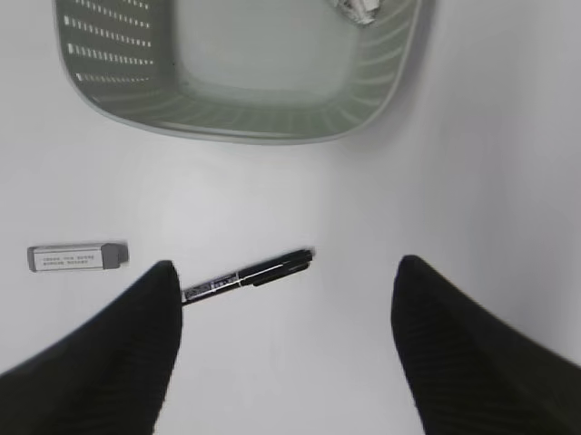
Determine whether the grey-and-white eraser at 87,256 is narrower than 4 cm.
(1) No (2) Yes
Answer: (2) Yes
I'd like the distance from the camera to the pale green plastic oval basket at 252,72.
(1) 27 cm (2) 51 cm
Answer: (1) 27 cm
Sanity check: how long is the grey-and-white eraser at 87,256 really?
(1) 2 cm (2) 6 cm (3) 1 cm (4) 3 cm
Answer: (2) 6 cm
